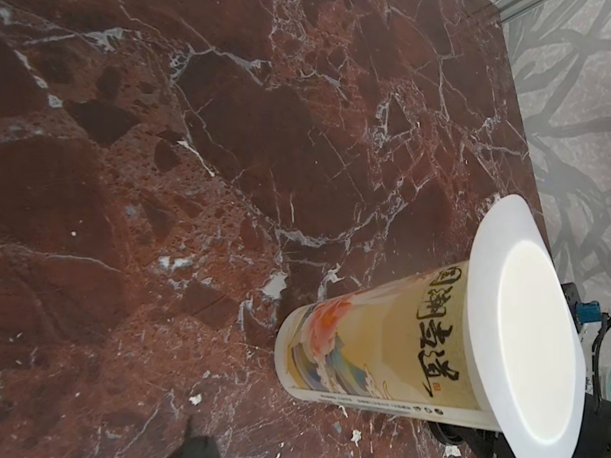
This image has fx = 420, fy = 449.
Estimate the camera's range to pixel 396,299. I need it in cm. Spell it out.
=> twenty-one centimetres
Give an estimate of the distance between pixel 396,299 and pixel 501,95. I need it in cm. Spell it out.
=> fifty-five centimetres
Is pixel 186,100 or pixel 491,130 the nearer one?
=> pixel 186,100
